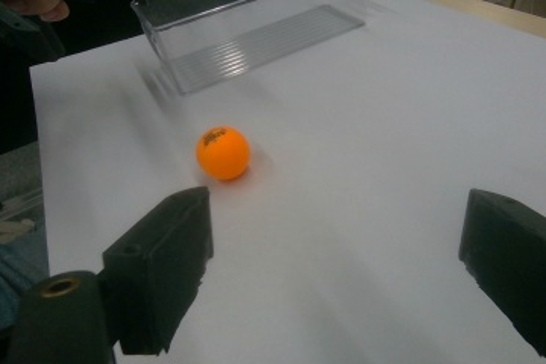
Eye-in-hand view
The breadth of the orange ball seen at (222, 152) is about 38 millimeters.
